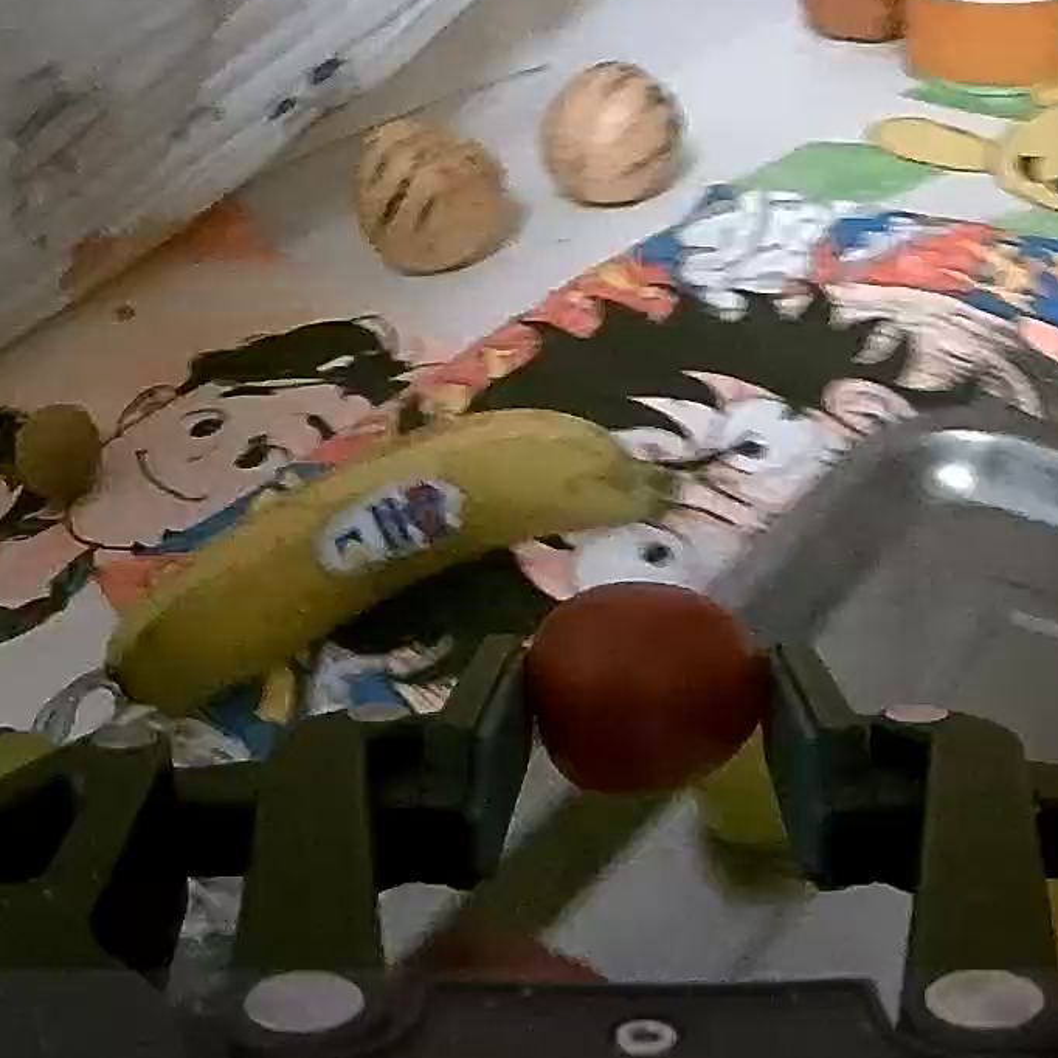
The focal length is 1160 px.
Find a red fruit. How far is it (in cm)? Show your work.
Location: (646, 680)
Opposite edges: (637, 581), (657, 790)
Apparent size = √((657 − 637)² + (790 − 581)²) = 210 px
Actual size ≈ 2.5 cm
Depth = focal length × actual size ÷ apparent size = 1160 × 2.5 ÷ 210 = 13.8 cm
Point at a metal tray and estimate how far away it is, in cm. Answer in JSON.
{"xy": [1051, 582], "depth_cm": 24.6}
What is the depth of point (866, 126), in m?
0.475
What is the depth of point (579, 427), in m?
0.273
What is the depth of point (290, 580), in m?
0.240
